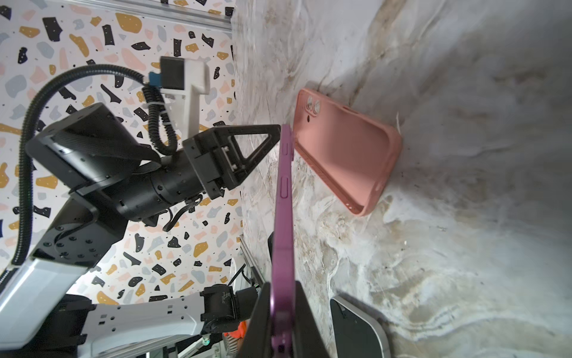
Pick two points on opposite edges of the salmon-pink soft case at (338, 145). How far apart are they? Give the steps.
Actual size ≈ 7.3 cm
Opposite edges: (322, 180), (355, 111)
Size in pixels = √((355 - 322)² + (180 - 111)²) = 76 px
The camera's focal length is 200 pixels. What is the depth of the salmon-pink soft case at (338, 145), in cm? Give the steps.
Depth = focal length × actual size / size in pixels = 200 × 7.3 / 76 = 19.2 cm
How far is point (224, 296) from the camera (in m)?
0.459
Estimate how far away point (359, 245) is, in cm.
18.3
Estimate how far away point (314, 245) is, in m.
0.258
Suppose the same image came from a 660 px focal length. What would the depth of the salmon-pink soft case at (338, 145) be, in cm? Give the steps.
Depth = focal length × actual size / size in pixels = 660 × 7.3 / 76 = 63.4 cm
